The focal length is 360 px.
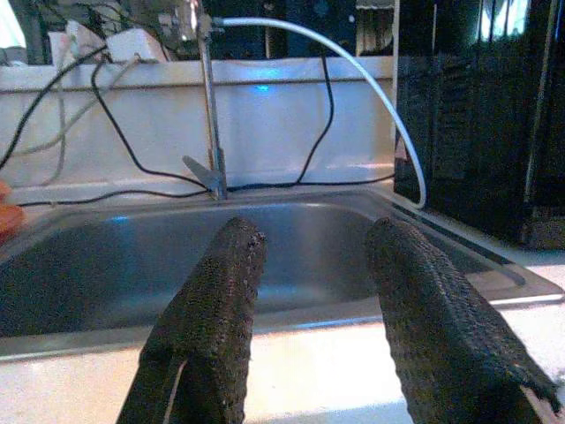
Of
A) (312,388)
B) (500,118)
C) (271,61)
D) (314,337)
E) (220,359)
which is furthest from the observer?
(271,61)

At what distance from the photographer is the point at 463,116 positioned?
40.6 centimetres

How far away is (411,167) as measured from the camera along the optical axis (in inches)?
20.89

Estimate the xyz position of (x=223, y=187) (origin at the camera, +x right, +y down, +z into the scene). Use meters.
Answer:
(-0.107, -0.045, 0.613)

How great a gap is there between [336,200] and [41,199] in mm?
516

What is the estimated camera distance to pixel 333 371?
0.196 m

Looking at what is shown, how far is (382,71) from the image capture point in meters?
0.633

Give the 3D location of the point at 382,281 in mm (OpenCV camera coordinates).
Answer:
(24, 17, 89)

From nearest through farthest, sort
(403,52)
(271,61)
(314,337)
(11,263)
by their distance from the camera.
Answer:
(314,337) < (11,263) < (403,52) < (271,61)

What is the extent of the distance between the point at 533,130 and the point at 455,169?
114 mm

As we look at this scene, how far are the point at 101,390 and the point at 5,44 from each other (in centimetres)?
69.1

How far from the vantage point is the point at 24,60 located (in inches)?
24.11

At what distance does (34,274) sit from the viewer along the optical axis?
1.442 ft

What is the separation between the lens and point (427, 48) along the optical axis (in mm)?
464

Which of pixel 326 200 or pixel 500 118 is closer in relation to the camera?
pixel 500 118

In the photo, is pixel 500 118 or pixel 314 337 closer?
pixel 314 337

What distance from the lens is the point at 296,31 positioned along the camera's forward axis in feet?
1.390

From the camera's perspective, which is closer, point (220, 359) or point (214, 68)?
point (220, 359)

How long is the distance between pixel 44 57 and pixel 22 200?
0.831 ft

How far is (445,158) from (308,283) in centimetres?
29.6

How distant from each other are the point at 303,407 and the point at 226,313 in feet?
0.435

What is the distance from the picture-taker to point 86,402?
7.25 inches

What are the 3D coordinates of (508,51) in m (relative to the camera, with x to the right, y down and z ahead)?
(0.211, -0.155, 0.336)
